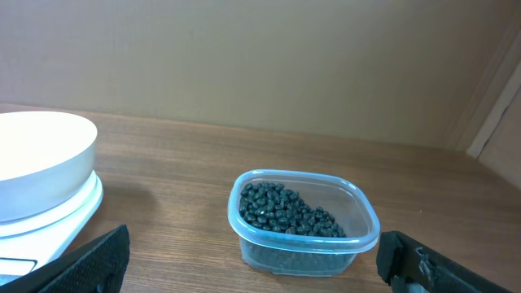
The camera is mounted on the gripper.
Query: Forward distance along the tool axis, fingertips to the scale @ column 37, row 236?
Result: 0.133 meters
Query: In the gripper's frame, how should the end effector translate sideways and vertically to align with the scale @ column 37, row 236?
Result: 0.229 meters left, 0.126 meters down
